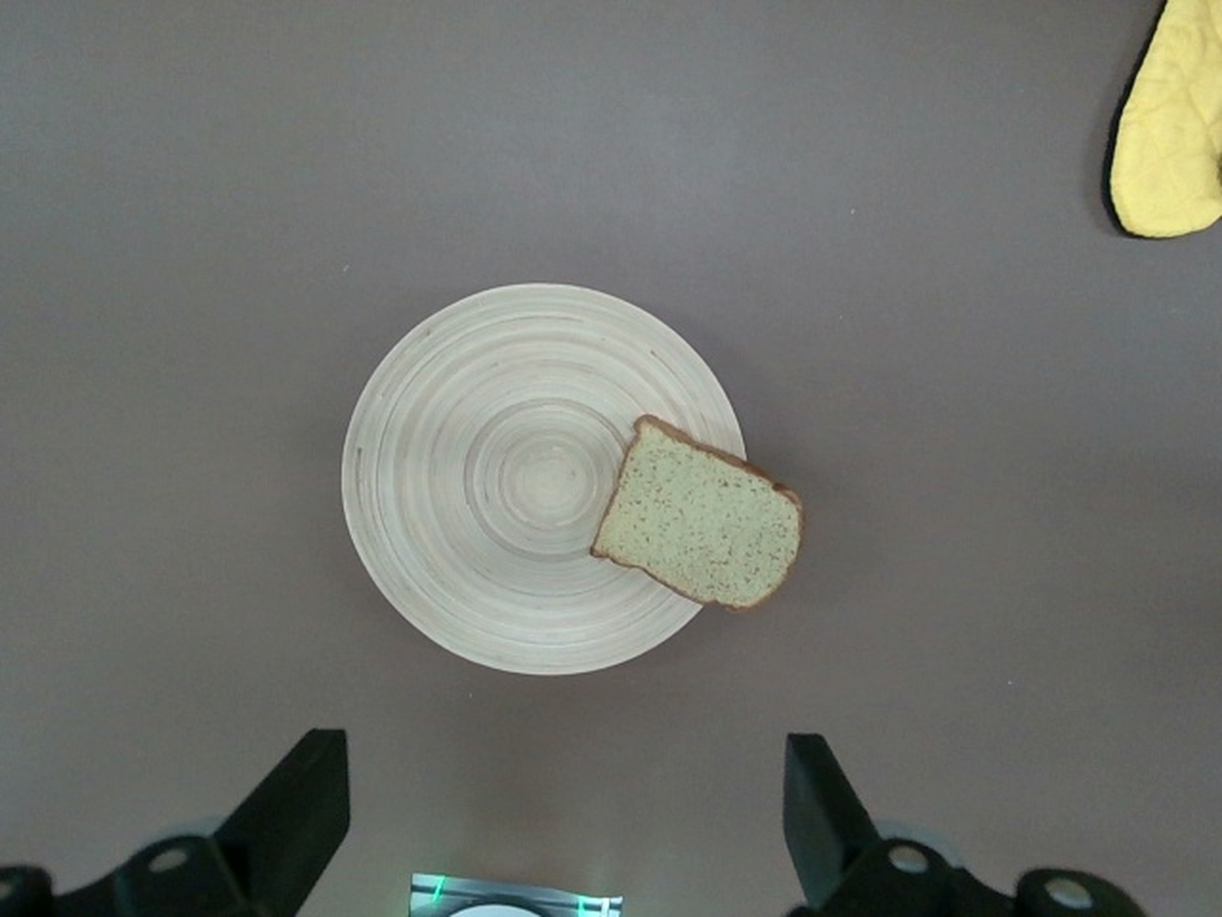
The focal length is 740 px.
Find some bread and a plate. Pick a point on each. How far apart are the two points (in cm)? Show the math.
Bread: pixel (694, 516), depth ~ 53.9 cm
Plate: pixel (489, 434), depth ~ 56.2 cm
Gap across the image ~ 16.4 cm
Depth gap = 56.2 - 53.9 = 2.3 cm
Distance = sqrt(gap across the image**2 + depth gap**2) = sqrt(16.4**2 + 2.3**2) = 16.6 cm
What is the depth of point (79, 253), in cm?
54.2
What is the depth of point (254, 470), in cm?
58.4
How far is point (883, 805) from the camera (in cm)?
65.6
